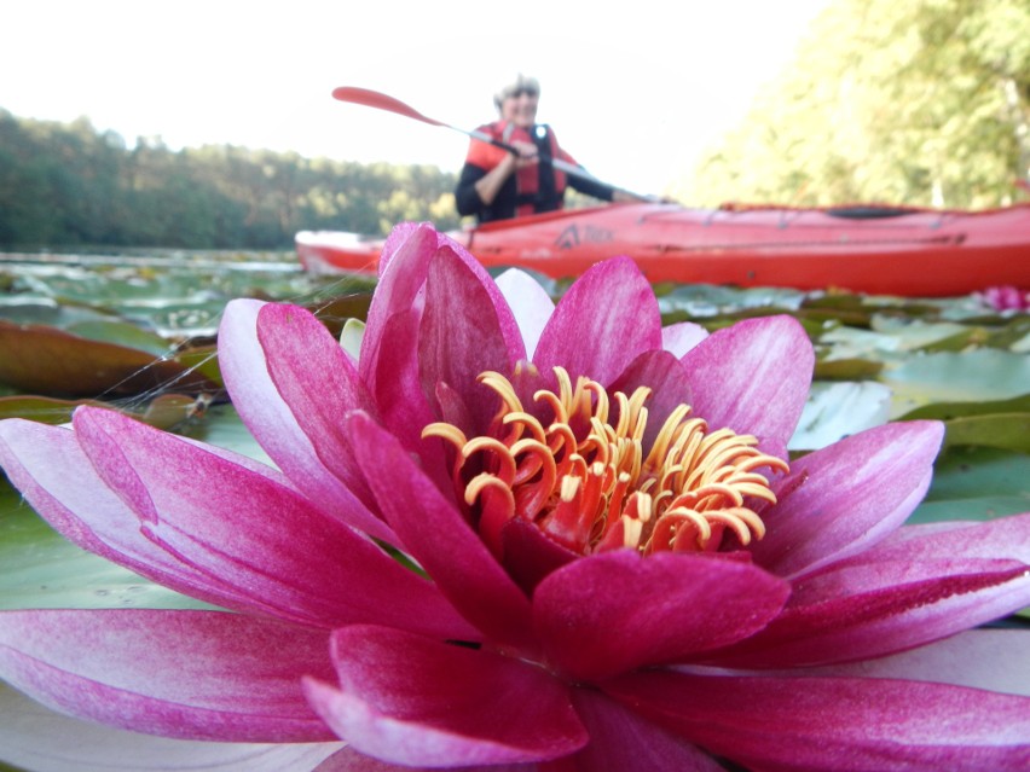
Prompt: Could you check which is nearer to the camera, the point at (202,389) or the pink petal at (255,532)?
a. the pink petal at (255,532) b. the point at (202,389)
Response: a.

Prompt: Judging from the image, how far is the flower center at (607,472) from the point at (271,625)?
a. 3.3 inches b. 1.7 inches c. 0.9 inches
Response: b.

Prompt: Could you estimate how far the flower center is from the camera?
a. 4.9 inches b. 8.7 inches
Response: a.

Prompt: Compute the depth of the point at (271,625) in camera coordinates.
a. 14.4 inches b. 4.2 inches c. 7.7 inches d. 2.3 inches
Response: b.

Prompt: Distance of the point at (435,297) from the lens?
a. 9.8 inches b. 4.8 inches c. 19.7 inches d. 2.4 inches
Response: b.

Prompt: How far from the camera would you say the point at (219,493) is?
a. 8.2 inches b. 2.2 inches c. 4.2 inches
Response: c.

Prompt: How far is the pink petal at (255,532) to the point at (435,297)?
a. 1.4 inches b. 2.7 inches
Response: a.

